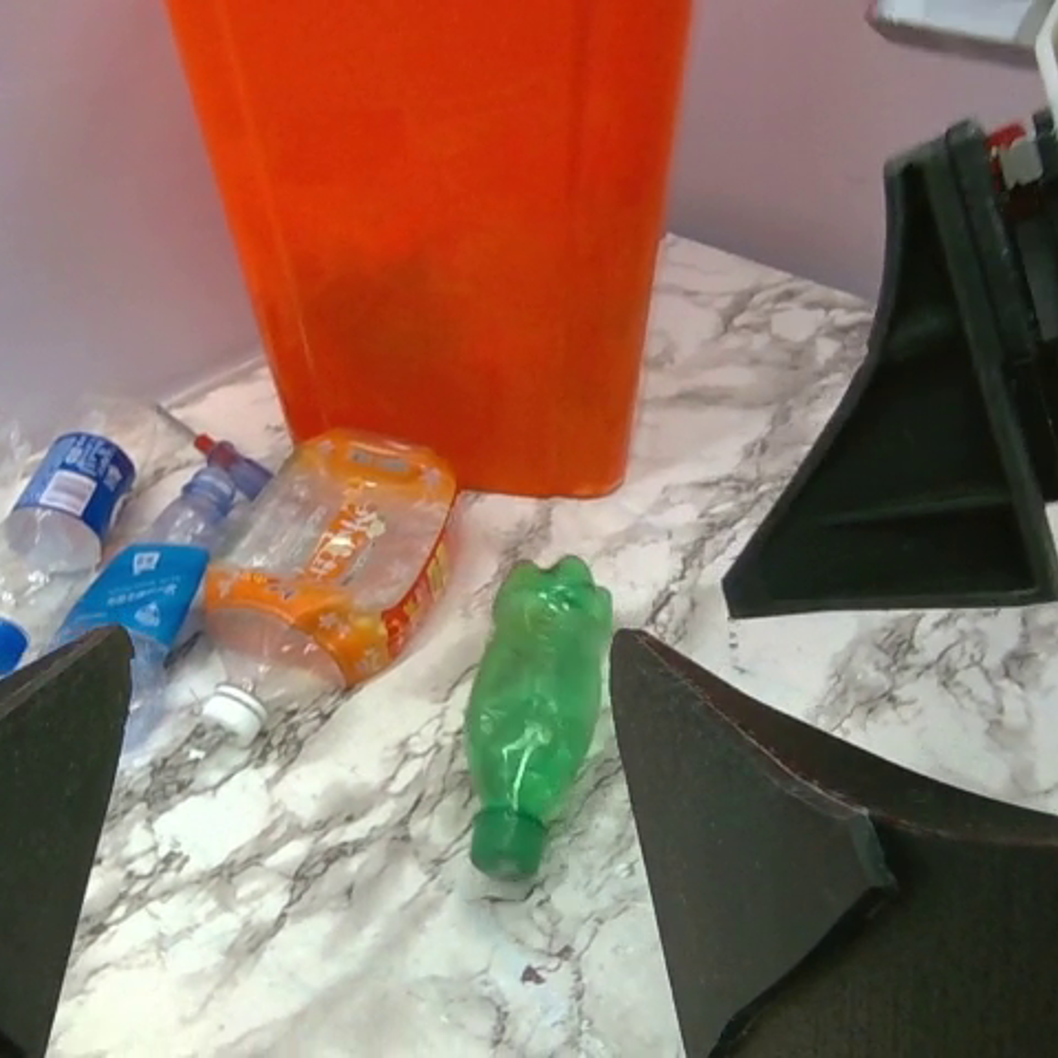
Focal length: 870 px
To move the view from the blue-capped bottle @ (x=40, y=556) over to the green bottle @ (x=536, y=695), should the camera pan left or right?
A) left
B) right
B
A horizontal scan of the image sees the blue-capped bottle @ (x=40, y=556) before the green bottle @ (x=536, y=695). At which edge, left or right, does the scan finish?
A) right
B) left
A
